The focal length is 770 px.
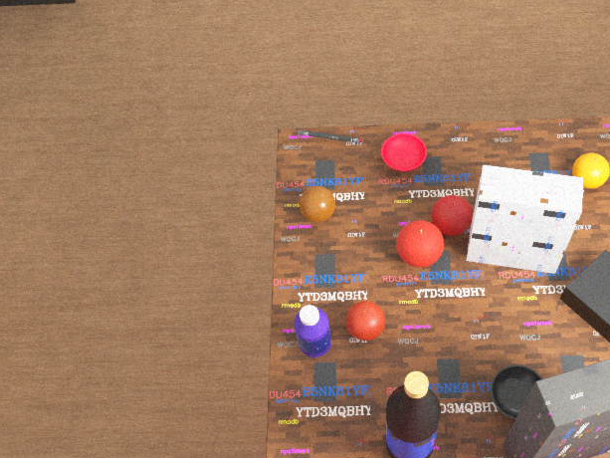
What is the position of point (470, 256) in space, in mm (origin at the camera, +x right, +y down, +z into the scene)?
(294, 49, 1361)

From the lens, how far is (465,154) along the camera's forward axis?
58.77 inches

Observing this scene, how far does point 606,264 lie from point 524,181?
23.6 cm

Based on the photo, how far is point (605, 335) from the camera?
1.27m

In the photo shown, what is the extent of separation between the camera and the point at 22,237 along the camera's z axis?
7.943 feet

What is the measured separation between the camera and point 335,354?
1.31m

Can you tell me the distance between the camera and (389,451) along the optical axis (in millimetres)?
1200

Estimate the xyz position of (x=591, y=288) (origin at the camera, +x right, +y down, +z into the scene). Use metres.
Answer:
(0.482, 0.100, 1.277)

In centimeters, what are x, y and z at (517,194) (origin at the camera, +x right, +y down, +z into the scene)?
(33.2, -5.4, 119.1)

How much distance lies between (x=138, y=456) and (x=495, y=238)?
1219 millimetres

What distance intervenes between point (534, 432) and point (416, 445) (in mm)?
172

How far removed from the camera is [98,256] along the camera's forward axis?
7.755 ft

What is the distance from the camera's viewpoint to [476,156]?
4.882 feet

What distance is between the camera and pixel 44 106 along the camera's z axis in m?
2.68

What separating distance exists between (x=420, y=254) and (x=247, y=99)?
1434mm

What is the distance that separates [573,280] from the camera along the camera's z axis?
1.29 m
